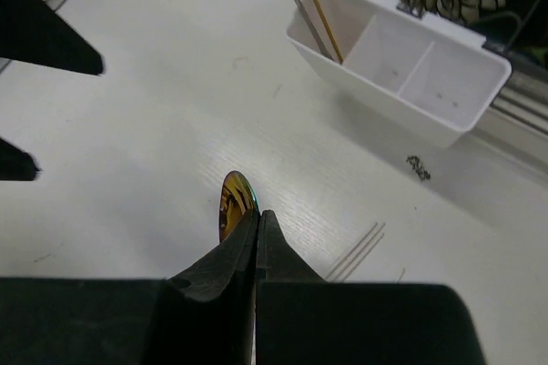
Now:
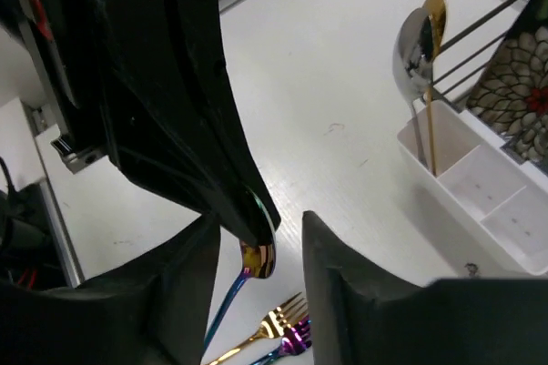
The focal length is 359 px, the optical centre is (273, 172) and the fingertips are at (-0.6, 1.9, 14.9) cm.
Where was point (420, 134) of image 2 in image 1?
[312, 24]
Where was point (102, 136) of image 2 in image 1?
out of view
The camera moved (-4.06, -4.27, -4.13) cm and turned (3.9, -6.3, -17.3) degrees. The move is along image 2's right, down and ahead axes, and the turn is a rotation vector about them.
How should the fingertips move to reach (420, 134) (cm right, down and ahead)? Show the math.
Match in image 1: (312, 24)
Lens distortion: small
Corrected for the turn = (312, 24) rotated by (-3.9, 6.3, 17.3) degrees = (390, 72)
Shift in y = 72 - 134 = -62 px
Pixels from centre = 72 - 172 = -100 px
Depth = (focal length · move down - pixels from centre · move ahead) / shift = (359 · (-4.27) - (-100) · (-4.13)) / (-62) = (-1532.93 - 413) / (-62) = -1945.93 / (-62) = 31.4 cm
Right of the camera = (x - centre x) · depth / focal length = (420 - 273) · 31.4 / 359 = 12.9 cm
Down from the camera = (y - centre y) · depth / focal length = (134 - 172) · 31.4 / 359 = -3.3 cm
Offset = (right, down, depth) - fingertips = (12.9, -3.3, 31.4) - (-0.6, 1.9, 14.9) = (13.5, -5.2, 16.5) cm
Between the fingers? no
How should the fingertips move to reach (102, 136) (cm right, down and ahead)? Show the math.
Match in image 1: out of view, so can't triangulate
Depth ≈ 16.7 cm
Right of the camera = (x - centre x) · depth / focal length = (102 - 273) · 16.7 / 359 = -8.0 cm
Down from the camera = (y - centre y) · depth / focal length = (136 - 172) · 16.7 / 359 = -1.7 cm
Offset = (right, down, depth) - fingertips = (-8.0, -1.7, 16.7) - (-0.6, 1.9, 14.9) = (-7.4, -3.6, 1.8) cm
Between the fingers? no
